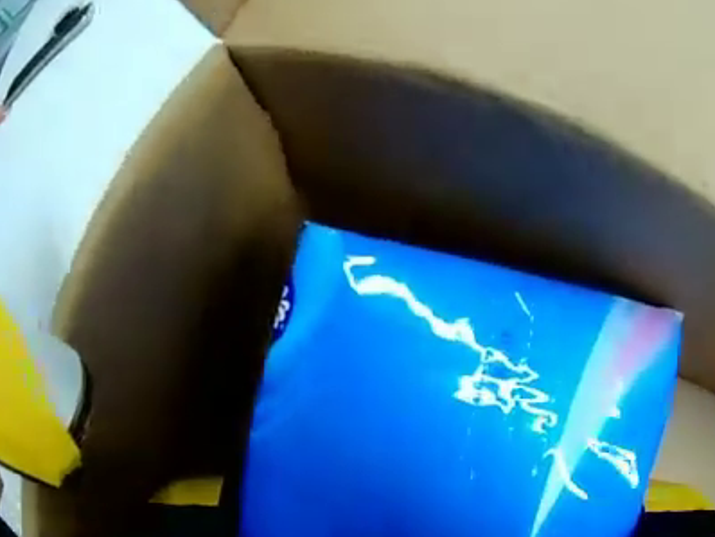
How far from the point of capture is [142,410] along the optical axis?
74 millimetres

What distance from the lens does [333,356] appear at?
7.3 cm

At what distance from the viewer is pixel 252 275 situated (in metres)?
0.104

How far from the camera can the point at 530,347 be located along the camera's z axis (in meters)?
0.067

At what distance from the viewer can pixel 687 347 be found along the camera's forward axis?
81 mm

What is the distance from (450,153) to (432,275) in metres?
0.024

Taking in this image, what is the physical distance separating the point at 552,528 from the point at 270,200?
0.102m

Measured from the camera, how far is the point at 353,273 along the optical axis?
77mm

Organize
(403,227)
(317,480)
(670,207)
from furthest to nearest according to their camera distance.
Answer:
(403,227)
(317,480)
(670,207)

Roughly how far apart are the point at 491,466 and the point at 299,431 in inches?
1.50

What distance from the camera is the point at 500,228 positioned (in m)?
0.080

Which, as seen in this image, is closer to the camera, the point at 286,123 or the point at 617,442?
the point at 617,442

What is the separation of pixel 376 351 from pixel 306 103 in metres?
0.051

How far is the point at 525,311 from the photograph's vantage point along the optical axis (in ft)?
0.228

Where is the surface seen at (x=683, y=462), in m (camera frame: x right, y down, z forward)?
(0.127, 0.075, 0.093)

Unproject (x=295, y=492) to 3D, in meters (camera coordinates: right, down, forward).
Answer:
(-0.014, 0.044, 0.066)

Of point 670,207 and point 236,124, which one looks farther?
point 236,124

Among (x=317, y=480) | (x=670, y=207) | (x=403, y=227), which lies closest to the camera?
(x=670, y=207)

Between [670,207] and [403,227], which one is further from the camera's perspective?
[403,227]

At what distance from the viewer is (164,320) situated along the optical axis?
0.075 m

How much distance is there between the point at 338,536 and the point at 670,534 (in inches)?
3.02

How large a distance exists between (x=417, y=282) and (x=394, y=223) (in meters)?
0.033

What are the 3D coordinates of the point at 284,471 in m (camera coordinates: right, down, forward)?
(-0.016, 0.040, 0.067)
